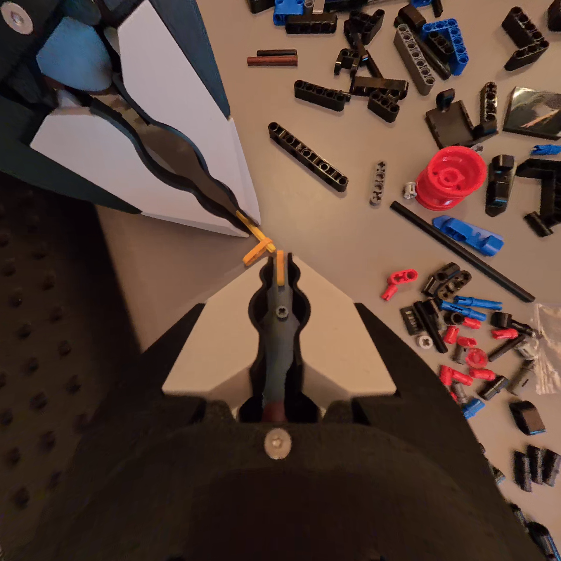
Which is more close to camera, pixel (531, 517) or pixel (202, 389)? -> Pixel (202, 389).
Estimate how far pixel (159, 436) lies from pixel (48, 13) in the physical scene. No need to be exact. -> 12cm.
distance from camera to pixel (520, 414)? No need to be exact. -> 12cm.
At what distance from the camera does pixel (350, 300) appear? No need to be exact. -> 10cm.
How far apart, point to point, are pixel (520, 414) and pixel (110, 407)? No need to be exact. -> 18cm.
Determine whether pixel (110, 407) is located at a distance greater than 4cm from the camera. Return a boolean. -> True
